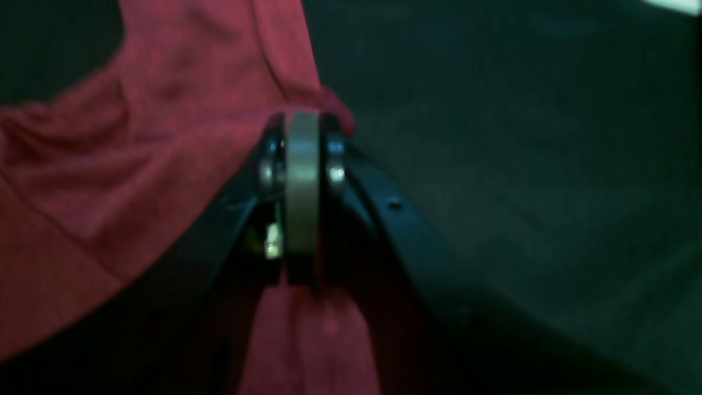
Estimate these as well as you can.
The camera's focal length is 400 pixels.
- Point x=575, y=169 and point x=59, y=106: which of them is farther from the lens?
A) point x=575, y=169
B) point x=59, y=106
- A
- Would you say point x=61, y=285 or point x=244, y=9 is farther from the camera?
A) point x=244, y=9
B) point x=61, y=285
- A
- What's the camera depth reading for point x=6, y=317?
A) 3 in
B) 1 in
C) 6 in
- C
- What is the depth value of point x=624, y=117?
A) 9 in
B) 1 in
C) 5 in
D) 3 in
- A
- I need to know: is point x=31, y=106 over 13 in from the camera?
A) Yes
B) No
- B
